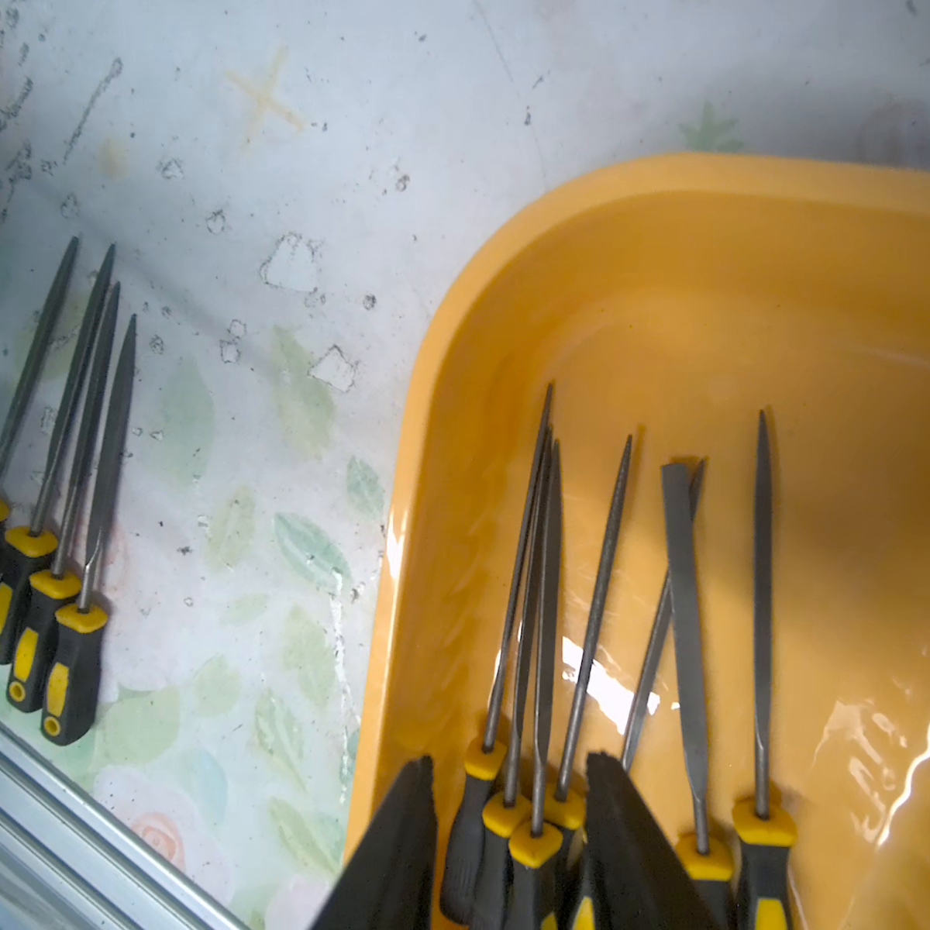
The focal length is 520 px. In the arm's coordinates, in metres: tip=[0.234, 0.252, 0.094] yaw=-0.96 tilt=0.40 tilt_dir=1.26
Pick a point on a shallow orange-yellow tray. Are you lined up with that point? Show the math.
Shallow orange-yellow tray: at (872, 322)
Where the gripper would land: (558, 612)
Gap right in the image ≈ 0.080 m
Gap up in the image ≈ 0.083 m
Image right, in the arm's axes = (cos(yaw), sin(yaw)) = (cos(-0.96), sin(-0.96)) = (0.574, -0.819)
Image up, in the arm's axes = (-sin(yaw), cos(yaw)) = (0.819, 0.574)
Move = gap right · image right + gap up · image up = 0.080 · (0.574, -0.819) + 0.083 · (0.819, 0.574) = (0.114, -0.018) m
Goal = tip + move = (0.234, 0.252) + (0.114, -0.018) = (0.348, 0.234) m
Length of the move = √(0.114² + (-0.018)²) = 0.115 m
Lined up (within 0.02 m)? 0.115 ≥ 0.02, so no
